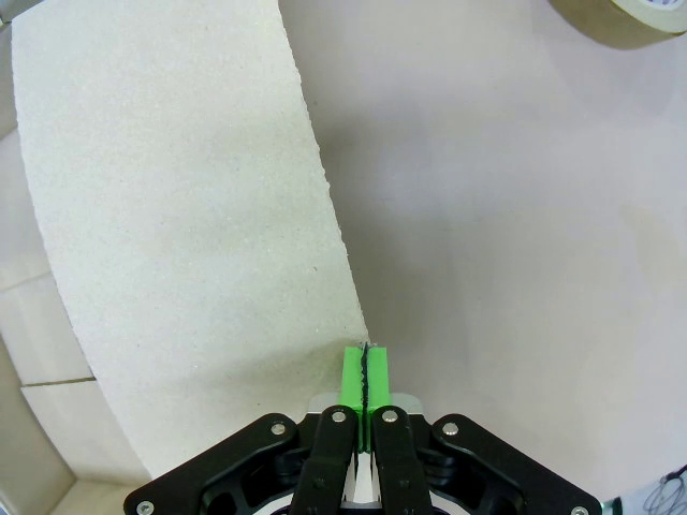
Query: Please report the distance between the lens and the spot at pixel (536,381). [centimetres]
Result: 23.8 centimetres, roughly.
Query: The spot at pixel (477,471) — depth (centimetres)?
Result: It's roughly 8.6 centimetres from the lens.
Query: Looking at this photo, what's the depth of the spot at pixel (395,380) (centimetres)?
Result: Around 24.5 centimetres.
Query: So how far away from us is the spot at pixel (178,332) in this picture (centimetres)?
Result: About 13.8 centimetres from the camera.
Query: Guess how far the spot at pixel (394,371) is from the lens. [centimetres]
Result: That's 24.4 centimetres.
